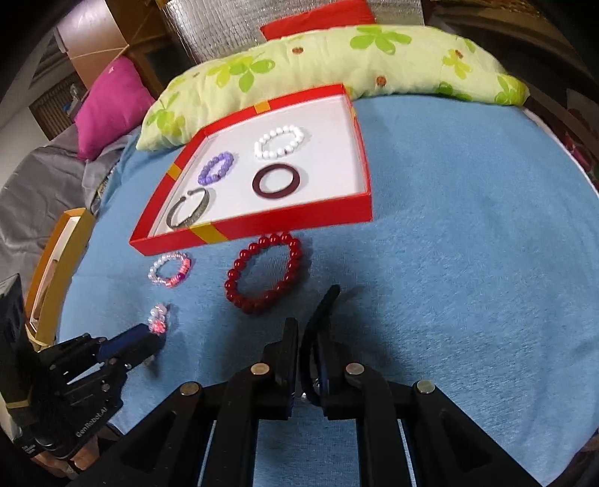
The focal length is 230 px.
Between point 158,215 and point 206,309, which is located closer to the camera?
point 206,309

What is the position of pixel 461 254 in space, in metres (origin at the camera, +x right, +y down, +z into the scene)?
(0.110, -0.006, 0.133)

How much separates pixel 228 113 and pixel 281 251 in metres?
0.33

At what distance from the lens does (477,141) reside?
7.38 inches

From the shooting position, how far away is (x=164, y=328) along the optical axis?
0.17m

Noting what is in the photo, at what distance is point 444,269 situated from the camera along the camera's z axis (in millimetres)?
132

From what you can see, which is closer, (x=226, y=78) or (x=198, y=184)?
(x=198, y=184)

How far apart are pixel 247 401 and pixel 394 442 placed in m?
0.04

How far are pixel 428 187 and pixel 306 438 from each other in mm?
208

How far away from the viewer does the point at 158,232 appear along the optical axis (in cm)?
24.6

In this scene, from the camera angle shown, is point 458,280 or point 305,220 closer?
point 458,280

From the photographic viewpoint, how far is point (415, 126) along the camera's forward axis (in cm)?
22.2

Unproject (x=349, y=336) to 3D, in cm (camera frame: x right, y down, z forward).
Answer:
(2.7, 4.3, 13.1)

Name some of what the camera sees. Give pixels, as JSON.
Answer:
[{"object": "dark elastic hair tie", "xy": [324, 304]}]

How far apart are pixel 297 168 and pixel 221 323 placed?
0.16 meters

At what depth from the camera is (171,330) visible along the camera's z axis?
0.564 ft

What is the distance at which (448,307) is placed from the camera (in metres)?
0.12

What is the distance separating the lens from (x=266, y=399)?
6.8 centimetres
